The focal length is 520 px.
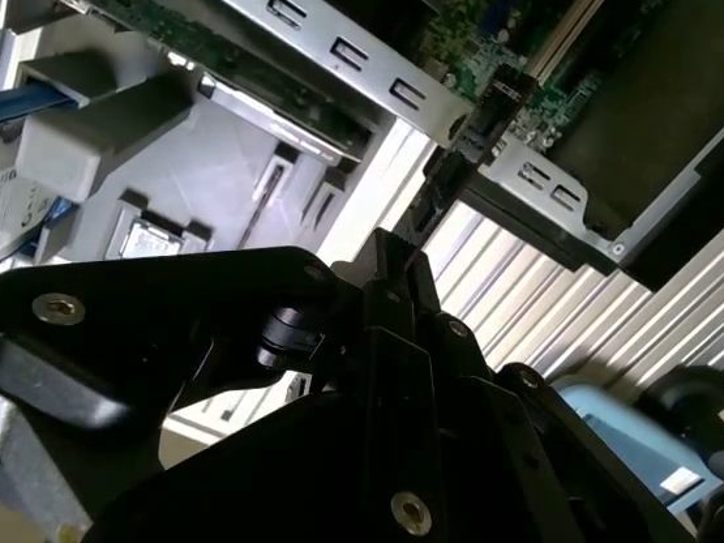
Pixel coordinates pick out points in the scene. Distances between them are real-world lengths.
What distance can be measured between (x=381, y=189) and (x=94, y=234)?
206 mm

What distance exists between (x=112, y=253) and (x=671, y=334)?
445 millimetres

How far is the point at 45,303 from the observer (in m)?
0.07

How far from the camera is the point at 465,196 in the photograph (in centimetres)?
21.8

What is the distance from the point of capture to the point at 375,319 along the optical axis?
4.24 inches

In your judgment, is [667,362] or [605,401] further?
[667,362]

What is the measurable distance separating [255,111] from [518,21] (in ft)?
0.53

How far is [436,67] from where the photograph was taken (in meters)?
0.29

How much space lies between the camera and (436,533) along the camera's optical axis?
6.1 centimetres

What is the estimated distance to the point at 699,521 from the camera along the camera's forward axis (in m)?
0.74

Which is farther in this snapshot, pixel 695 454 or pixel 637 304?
pixel 695 454

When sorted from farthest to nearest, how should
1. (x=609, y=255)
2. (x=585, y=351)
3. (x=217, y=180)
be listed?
(x=585, y=351), (x=217, y=180), (x=609, y=255)

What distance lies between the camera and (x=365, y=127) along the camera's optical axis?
31.4 centimetres

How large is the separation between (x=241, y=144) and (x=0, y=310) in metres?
0.29

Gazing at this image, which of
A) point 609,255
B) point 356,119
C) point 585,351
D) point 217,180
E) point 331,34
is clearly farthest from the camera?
point 585,351

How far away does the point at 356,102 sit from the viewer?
0.32 meters

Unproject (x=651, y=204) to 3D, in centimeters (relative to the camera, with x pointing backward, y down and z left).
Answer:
(-19.3, -2.6, -11.0)

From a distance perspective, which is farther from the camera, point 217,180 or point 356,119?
point 217,180

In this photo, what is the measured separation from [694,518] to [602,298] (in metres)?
0.59

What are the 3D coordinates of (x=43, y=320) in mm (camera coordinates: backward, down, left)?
(-70, 7, 43)

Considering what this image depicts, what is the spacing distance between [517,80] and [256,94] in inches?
6.18

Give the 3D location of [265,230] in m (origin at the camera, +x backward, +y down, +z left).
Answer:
(-0.370, -0.029, 0.068)

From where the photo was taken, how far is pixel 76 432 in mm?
68
